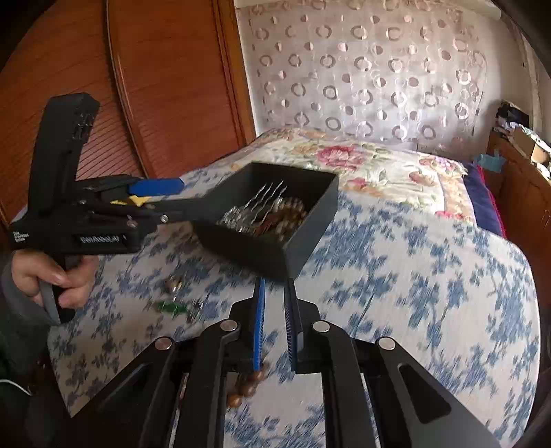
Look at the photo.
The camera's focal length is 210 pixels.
the point at (428, 247) depth from viewpoint = 19.9 cm.
true distance the point at (179, 243) to the point at (103, 155) = 76.5 cm.
the point at (179, 243) distance from lens = 26.6 cm.
the point at (135, 356) / the point at (397, 73) distance = 216.7 cm.
the point at (239, 277) or the point at (118, 150) farther away = The point at (118, 150).
the point at (135, 356) depth from viewpoint = 14.9 cm.
the point at (397, 73) observed depth = 119.7 cm.
